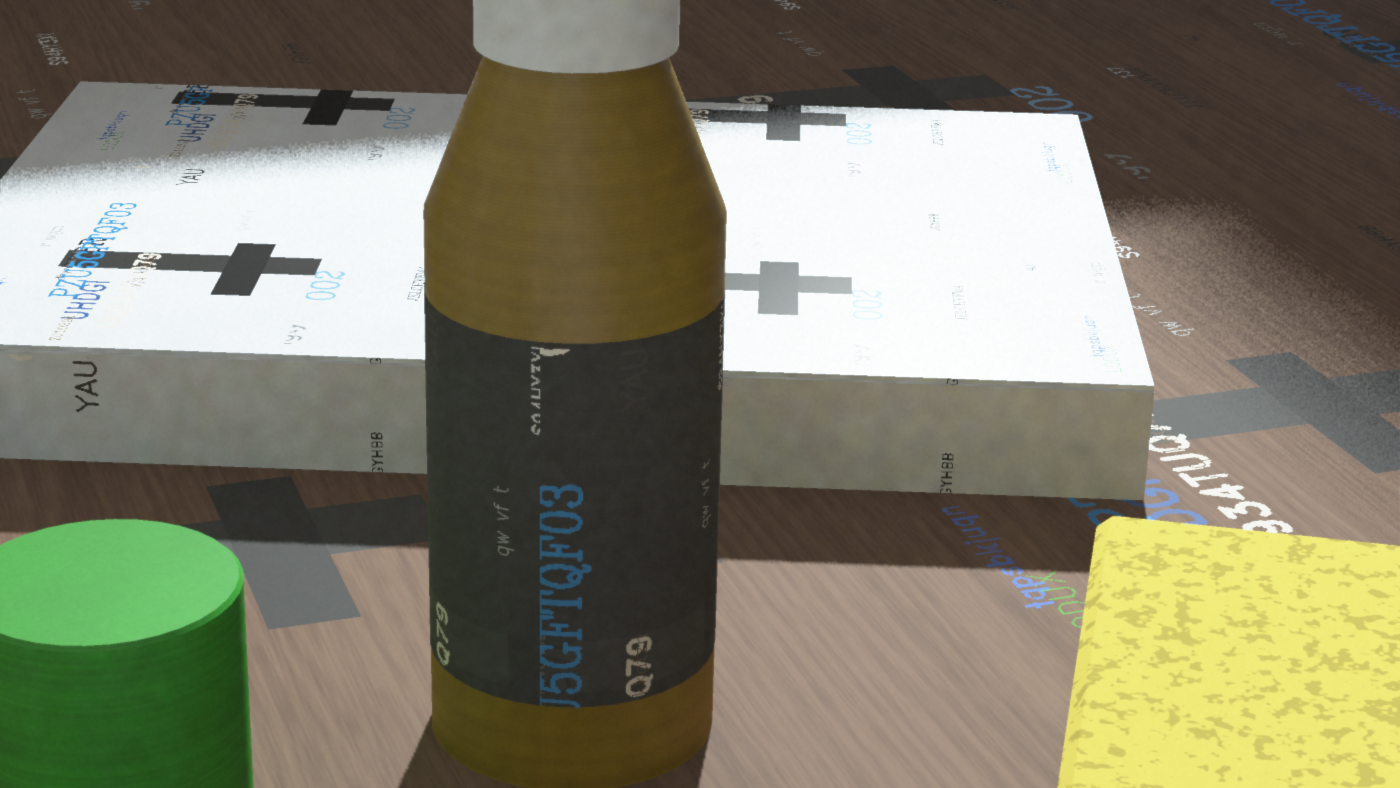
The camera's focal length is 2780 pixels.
Q: Work out how far the bottle @ (573,402) is from the spot at (143,37). (Unit: centimetres) Just the number.
A: 43.1
Q: What's the as-the-crow-flies distance from the spot at (284,485) to the spot at (418,545), in centimetres? Just the number.
A: 3.7
Q: The spot at (143,37) and the spot at (189,578): which is further from the camera?
A: spot at (143,37)
Q: Give me the difference in range between the spot at (284,485) and the bottle @ (573,402), the first being farther. (Unit: centimetres) Just the number.
A: 12.4
Q: How far would I have to move to get from the spot at (1183,561) to the spot at (270,142) in a straight line, in centimetres? Just the number.
A: 29.1
Q: What's nearer the camera in this picture, the spot at (418,545) or the spot at (270,142)?
A: spot at (418,545)
